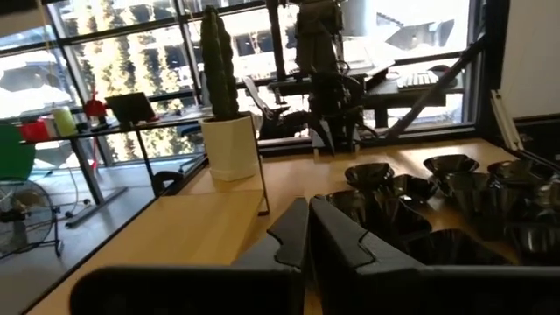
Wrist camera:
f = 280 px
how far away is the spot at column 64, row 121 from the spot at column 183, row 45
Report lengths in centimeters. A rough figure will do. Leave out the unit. 159
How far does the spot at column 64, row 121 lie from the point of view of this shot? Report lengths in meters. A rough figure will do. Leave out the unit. 1.84
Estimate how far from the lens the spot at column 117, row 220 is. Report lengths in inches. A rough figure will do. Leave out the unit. 84
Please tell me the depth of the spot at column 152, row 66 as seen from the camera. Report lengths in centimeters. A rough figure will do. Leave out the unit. 313
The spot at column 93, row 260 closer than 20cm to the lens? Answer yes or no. no
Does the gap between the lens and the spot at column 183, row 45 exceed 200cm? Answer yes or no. yes
